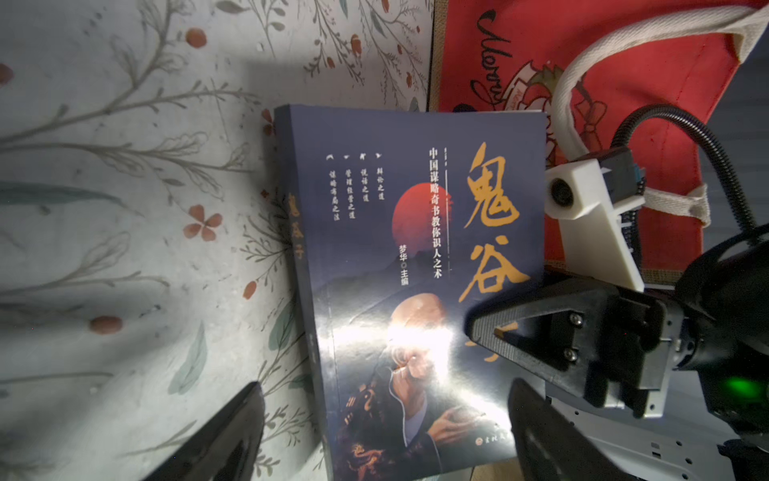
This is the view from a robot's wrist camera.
<question>The navy book at (415, 196) sideways from the fingers: how far in millimetres?</question>
<answer>Right: 16 millimeters.</answer>
<question>Along the direction of approach, how far does the navy book at (415, 196) lie ahead of the tips in millimetres?</question>
<answer>71 millimeters.</answer>
